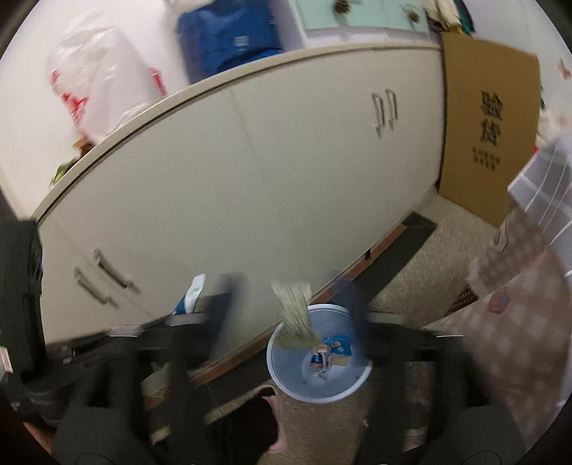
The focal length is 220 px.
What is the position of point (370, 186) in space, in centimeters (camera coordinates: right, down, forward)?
(24.8, -10.6, 61.8)

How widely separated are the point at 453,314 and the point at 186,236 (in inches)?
16.91

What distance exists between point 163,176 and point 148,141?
2.48 inches

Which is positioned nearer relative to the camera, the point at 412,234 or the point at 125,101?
the point at 125,101

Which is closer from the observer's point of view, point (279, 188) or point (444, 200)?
point (279, 188)

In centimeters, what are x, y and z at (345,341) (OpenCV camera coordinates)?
(18.2, 37.3, 59.8)

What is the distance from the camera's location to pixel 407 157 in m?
0.677

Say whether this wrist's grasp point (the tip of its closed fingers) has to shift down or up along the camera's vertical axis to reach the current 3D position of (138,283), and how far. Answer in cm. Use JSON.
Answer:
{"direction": "down", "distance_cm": 8.9}

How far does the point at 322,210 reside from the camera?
547 mm

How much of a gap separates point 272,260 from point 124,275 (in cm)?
34.5

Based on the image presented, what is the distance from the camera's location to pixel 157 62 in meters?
0.489

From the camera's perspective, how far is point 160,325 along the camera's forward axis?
0.070 meters

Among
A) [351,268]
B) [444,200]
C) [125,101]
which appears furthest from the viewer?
[444,200]

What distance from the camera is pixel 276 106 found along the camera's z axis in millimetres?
352

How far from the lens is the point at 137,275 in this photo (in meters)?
0.349

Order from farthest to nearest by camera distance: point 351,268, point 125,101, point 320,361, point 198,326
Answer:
point 351,268, point 320,361, point 125,101, point 198,326

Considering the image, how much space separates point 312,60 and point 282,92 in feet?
0.317

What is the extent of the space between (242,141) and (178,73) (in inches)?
19.52

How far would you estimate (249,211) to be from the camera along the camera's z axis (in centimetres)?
43.0

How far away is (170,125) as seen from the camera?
27.3cm

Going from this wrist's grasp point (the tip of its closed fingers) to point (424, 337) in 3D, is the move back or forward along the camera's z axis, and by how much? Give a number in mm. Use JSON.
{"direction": "back", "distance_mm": 67}

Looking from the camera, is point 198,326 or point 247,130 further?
point 247,130

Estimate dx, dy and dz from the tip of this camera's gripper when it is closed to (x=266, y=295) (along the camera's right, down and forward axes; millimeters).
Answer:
(-60, 171, 464)

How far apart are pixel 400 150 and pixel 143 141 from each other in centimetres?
70.1

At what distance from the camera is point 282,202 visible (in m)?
0.468

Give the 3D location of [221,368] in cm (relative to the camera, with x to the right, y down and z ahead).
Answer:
(-24.5, 54.3, 65.7)

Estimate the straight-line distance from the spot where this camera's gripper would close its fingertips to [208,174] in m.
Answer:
0.281
